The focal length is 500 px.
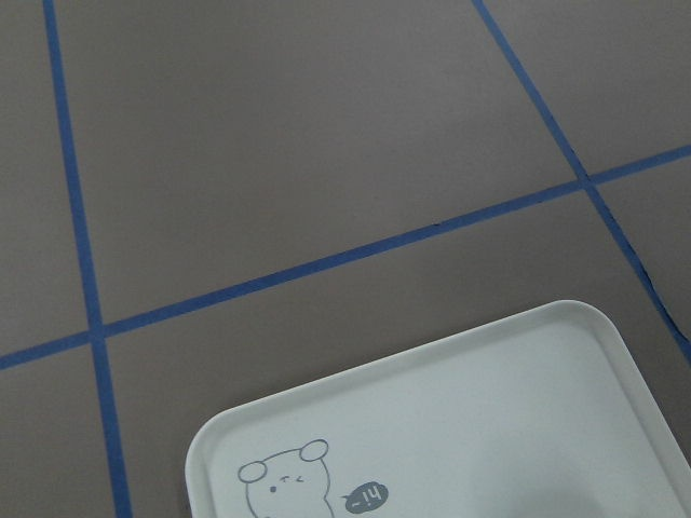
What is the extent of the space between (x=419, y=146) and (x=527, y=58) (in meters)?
0.146

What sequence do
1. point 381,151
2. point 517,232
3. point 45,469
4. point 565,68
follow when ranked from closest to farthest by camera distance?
point 45,469, point 517,232, point 381,151, point 565,68

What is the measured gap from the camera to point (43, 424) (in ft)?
1.096

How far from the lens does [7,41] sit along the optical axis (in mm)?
461

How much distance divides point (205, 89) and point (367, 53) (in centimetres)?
15.1

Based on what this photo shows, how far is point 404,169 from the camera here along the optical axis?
16.45 inches

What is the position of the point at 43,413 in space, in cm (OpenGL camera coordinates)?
(-20.3, -10.2, -33.7)

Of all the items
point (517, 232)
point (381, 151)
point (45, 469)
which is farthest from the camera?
point (381, 151)

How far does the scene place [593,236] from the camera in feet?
1.306

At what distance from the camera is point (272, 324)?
1.196ft

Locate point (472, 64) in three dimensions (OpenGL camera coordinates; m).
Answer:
(0.116, 0.183, -0.463)

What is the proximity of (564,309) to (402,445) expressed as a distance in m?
0.154

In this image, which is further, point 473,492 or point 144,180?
point 144,180

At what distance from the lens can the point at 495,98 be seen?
17.66 inches

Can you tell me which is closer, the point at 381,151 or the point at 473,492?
the point at 473,492

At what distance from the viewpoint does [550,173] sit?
420mm

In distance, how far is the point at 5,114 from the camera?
43.0cm

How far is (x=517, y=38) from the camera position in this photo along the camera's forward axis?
47.8 centimetres

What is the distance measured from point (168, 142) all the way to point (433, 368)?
282 mm

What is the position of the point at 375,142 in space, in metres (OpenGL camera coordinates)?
(0.025, 0.101, -0.428)

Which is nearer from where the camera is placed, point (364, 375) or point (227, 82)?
point (364, 375)

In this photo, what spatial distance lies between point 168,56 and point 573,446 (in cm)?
45.9

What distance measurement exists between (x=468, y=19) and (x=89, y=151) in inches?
14.45
